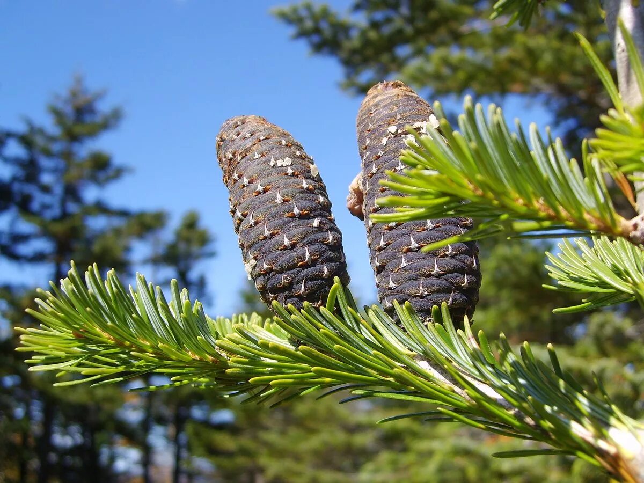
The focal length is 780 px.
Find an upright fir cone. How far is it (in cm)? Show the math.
Location: (408, 237)
Endpoints: (371, 88), (454, 320)
Apparent size = sqrt((454 - 371)^2 + (320 - 88)^2) = 246 px
Actual size ≈ 7.9 cm
Distance = focal length * actual size / apparent size = 780 * 7.9 / 246 = 25.0 cm
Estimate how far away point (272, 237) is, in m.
0.254
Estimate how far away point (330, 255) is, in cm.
25.4
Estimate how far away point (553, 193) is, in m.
0.183
